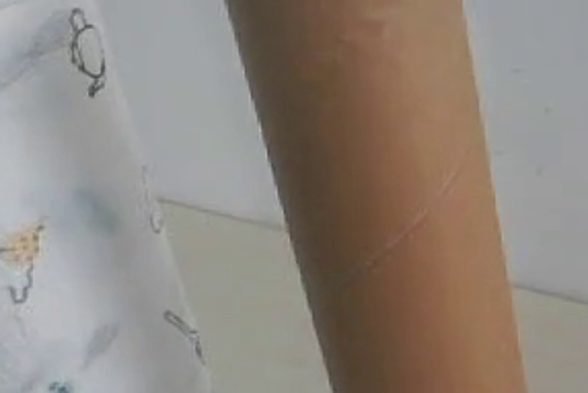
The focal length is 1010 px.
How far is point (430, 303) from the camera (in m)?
0.223
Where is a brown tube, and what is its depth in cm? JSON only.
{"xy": [354, 48], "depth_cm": 19.5}
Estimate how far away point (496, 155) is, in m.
0.539
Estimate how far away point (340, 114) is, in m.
0.202
